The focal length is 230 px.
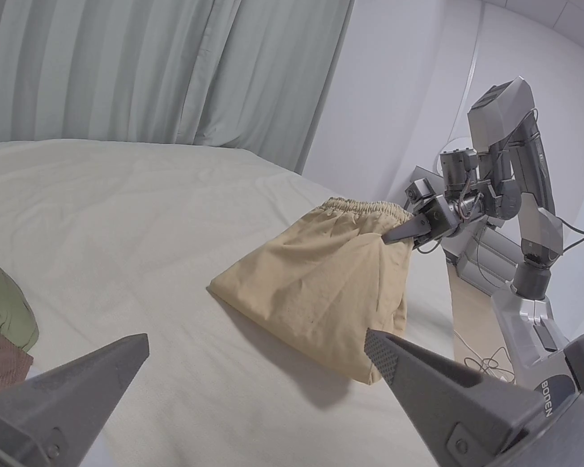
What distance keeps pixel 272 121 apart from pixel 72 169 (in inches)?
59.53

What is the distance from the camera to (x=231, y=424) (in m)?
0.186

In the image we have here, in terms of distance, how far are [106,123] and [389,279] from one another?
1.265 metres

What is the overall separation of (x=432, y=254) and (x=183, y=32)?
5.201 ft

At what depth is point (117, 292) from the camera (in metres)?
0.252

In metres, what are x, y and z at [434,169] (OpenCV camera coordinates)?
(1.568, -0.662, 2.316)

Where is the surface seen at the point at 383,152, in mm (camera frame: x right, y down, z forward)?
(861, -727, 2039)

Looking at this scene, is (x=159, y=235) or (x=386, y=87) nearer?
(x=159, y=235)

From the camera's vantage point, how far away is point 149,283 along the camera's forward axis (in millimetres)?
291

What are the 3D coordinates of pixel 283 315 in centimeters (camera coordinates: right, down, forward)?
(-0.9, 10.0, 28.0)

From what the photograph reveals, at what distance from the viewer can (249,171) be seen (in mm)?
1067

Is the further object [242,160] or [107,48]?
[242,160]

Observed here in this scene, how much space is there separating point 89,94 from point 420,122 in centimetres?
281.9

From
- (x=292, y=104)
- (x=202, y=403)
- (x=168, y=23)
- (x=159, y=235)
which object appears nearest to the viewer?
(x=202, y=403)

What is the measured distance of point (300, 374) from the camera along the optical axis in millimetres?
271

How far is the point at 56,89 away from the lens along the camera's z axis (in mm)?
545

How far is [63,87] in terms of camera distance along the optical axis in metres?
0.568

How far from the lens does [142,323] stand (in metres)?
0.236

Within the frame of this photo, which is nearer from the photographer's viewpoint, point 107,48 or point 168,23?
point 107,48

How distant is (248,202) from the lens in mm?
699

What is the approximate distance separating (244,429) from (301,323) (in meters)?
0.131

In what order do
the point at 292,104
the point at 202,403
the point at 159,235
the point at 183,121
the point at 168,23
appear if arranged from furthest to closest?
the point at 292,104 → the point at 183,121 → the point at 168,23 → the point at 159,235 → the point at 202,403

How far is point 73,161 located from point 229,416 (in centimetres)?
82.5
